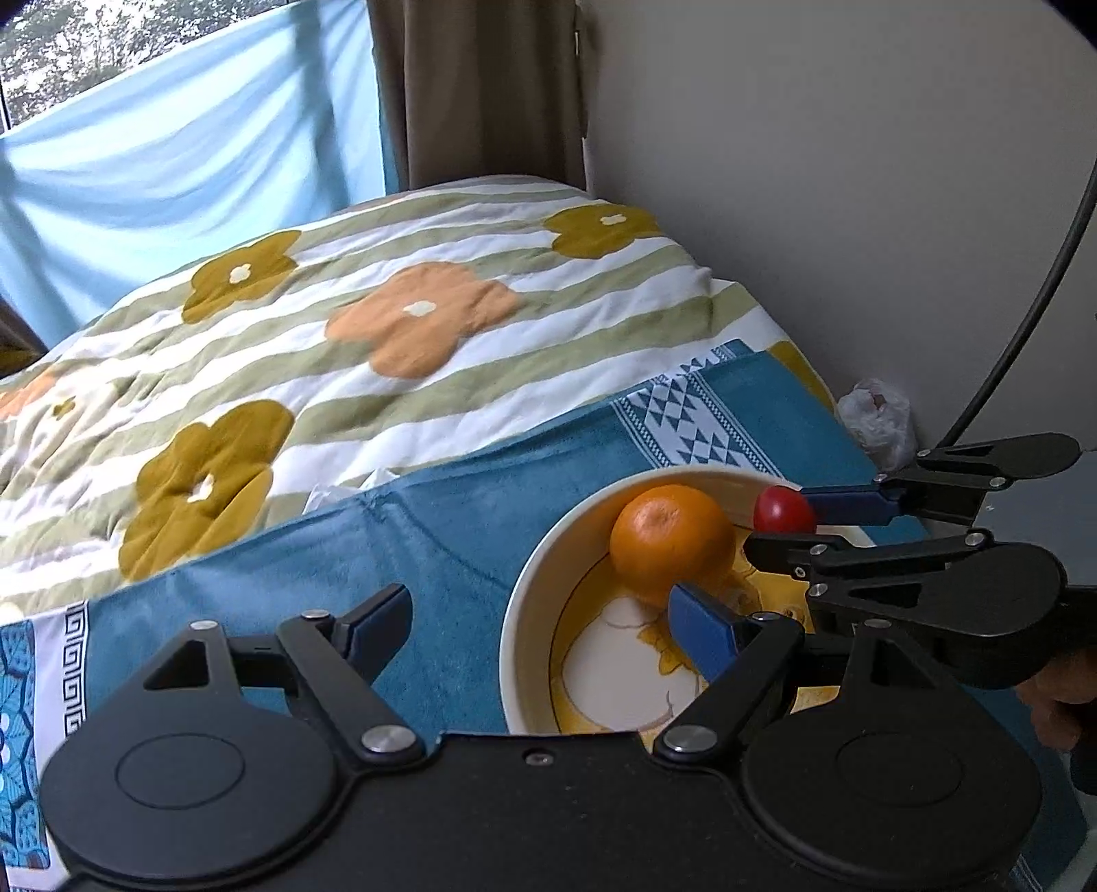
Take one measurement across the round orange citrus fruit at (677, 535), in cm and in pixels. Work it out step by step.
Physical size ≈ 5.6 cm
Opposite edges: (620, 576), (718, 506)
Apparent size = √((718 - 620)² + (576 - 506)²) = 120 px
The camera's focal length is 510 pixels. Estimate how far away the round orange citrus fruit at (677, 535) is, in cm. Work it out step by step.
Depth = focal length · physical size / apparent size = 510 · 5.6 / 120 = 23.8 cm
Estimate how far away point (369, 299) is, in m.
0.76
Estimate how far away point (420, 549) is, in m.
0.27
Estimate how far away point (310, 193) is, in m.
1.17
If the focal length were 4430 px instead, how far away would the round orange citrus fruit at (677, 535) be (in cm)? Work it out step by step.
Depth = focal length · physical size / apparent size = 4430 · 5.6 / 120 = 206.7 cm
